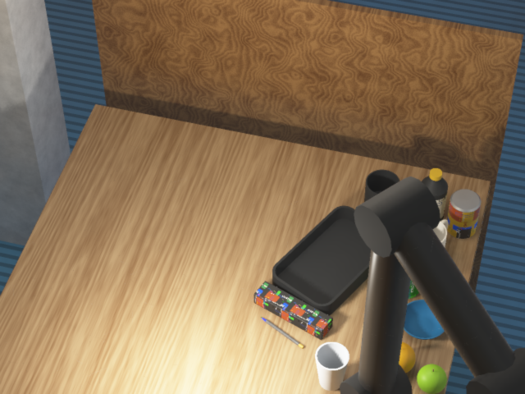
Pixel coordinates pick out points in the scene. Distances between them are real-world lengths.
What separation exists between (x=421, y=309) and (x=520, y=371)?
88.9 centimetres

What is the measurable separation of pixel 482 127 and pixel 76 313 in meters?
1.125

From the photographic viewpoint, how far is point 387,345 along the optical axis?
263.2cm

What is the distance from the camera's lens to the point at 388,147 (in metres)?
3.572

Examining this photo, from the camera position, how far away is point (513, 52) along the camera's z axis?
10.540 feet

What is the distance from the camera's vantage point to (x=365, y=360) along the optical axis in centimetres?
270.2

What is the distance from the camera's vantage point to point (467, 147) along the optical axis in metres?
3.491

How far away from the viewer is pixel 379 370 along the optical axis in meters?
2.700

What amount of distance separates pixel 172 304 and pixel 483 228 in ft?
3.252

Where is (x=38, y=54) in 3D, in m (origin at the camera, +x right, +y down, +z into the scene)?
(-0.643, -0.408, 3.854)

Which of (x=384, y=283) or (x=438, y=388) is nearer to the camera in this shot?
(x=384, y=283)

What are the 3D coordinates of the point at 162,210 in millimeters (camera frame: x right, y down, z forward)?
(-252, 34, 3376)

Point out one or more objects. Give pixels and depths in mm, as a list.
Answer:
- cup [331,364]: 3039 mm
- box [293,310]: 3127 mm

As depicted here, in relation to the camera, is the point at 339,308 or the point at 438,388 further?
the point at 339,308

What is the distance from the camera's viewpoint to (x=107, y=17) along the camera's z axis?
3.493 m

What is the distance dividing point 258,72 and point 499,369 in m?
1.425

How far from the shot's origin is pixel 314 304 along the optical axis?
123.17 inches

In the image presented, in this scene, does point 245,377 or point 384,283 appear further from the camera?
point 245,377
